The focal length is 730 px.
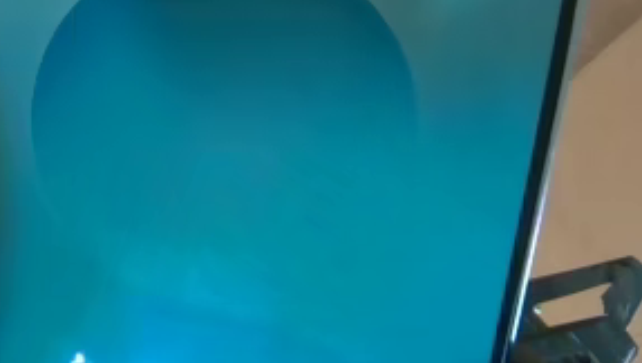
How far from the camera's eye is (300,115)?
76 millimetres

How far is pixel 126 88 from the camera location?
72 millimetres

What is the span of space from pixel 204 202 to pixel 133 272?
0.01 m

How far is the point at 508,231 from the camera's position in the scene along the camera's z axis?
8.5 cm

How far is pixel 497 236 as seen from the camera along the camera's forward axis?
0.09 metres

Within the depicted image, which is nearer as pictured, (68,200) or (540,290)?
(68,200)

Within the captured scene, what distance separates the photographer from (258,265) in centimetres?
8.3

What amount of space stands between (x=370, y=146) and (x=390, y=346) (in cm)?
2.5

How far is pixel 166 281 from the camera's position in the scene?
0.08 metres

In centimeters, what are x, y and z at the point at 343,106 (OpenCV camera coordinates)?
(0.2, -0.8, 7.6)

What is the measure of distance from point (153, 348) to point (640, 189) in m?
0.81

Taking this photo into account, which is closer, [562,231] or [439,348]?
[439,348]

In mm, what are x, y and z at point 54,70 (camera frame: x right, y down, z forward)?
(-27, -11, 70)

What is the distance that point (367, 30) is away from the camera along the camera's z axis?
73mm

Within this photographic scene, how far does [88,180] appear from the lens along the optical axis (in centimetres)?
7.6

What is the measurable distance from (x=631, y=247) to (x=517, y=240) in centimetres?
79.7

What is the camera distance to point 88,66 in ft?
0.23

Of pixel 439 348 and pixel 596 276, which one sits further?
pixel 596 276

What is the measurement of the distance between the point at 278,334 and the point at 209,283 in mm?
11

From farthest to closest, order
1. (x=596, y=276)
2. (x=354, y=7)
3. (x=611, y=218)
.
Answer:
(x=611, y=218)
(x=596, y=276)
(x=354, y=7)

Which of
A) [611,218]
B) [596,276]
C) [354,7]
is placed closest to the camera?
[354,7]

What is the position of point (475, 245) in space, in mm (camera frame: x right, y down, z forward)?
(17, 7, 85)
